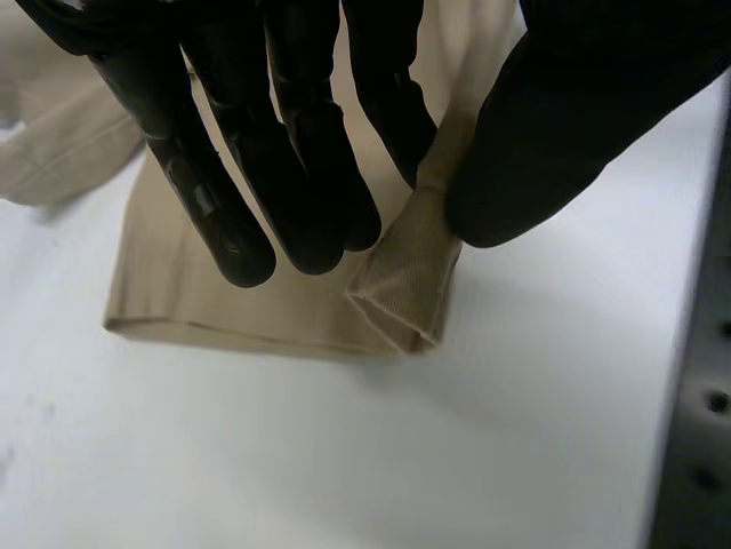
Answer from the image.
The z-distance from the camera to pixel 370,411 is 22.7 centimetres.
The segment joining pixel 647,374 and pixel 695,397 has a length of 1.9 centimetres.
Compared with pixel 695,397, pixel 107,166 is farther from the lens by 15.6 centimetres.
The direct distance between pixel 709,358 and pixel 696,208 works out to 7.4 centimetres.
The distance from the camera to pixel 626,203 is 22.3 centimetres.
The z-distance from the camera to pixel 709,358 is 18.6 centimetres.
The distance between the lens and pixel 647,374 is 19.9 centimetres.
The scene depth at pixel 696,208 is 21.4 centimetres.
